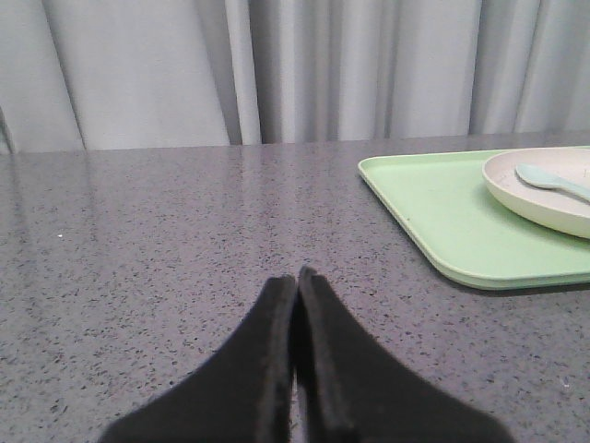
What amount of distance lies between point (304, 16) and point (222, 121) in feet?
0.582

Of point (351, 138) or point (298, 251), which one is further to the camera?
point (351, 138)

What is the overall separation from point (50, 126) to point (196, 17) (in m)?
0.240

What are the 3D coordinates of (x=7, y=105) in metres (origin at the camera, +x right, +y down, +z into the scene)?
(-0.368, -0.122, 0.583)

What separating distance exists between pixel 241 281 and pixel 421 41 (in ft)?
1.553

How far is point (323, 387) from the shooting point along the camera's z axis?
0.071 meters

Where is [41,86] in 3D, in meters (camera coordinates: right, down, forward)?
(-0.322, -0.145, 0.577)

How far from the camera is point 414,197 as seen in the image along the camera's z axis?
1.397 ft

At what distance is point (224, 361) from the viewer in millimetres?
76

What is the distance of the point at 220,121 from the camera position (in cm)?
62.7

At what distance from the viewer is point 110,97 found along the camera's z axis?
0.598m

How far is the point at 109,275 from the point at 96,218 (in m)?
0.110

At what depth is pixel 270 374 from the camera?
0.237 feet

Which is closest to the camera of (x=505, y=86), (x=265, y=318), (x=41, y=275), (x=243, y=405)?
(x=243, y=405)

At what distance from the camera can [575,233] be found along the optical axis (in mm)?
325

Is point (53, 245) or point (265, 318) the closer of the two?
point (265, 318)

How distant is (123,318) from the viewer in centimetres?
26.5

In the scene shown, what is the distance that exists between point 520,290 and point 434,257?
54mm

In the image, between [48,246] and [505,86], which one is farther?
[505,86]

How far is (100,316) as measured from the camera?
26.8cm

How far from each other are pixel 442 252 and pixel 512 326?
83 millimetres

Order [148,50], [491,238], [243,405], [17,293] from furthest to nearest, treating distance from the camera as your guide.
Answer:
[148,50] → [491,238] → [17,293] → [243,405]

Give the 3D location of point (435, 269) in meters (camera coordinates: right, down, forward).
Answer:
(0.096, 0.046, 0.310)
